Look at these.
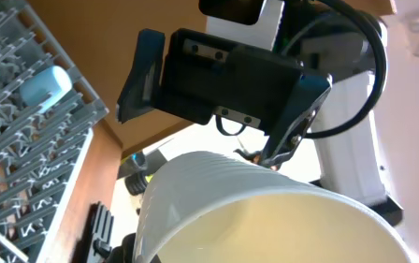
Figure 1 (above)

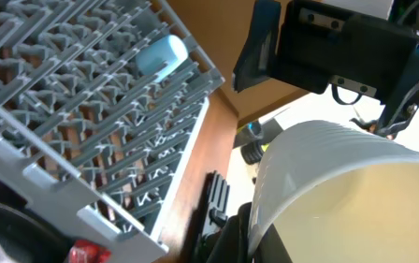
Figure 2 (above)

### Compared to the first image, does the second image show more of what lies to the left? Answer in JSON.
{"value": "yes"}

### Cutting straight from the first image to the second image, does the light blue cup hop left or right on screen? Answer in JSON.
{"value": "right"}

